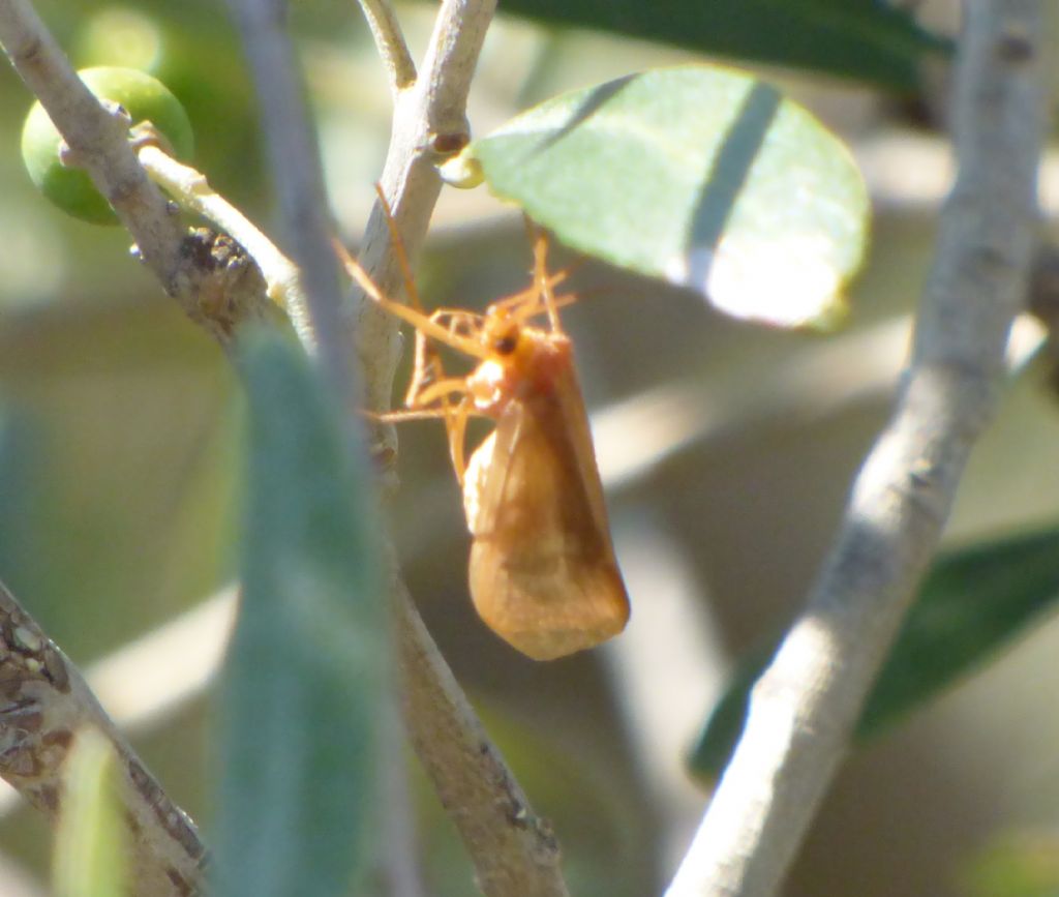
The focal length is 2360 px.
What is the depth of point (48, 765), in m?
0.100
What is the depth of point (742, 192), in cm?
10.0
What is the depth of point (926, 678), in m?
0.173
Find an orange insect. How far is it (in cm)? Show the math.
Location: (522, 465)
Edge pixels: (395, 239), (573, 649)
Size in the image = √((573 - 395)² + (649 - 239)²) = 447 px
Physical size ≈ 2.6 cm
Depth = focal length × physical size / size in the image = 2360 × 2.6 / 447 = 13.7 cm
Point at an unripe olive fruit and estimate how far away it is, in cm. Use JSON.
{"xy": [78, 179], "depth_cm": 11.5}
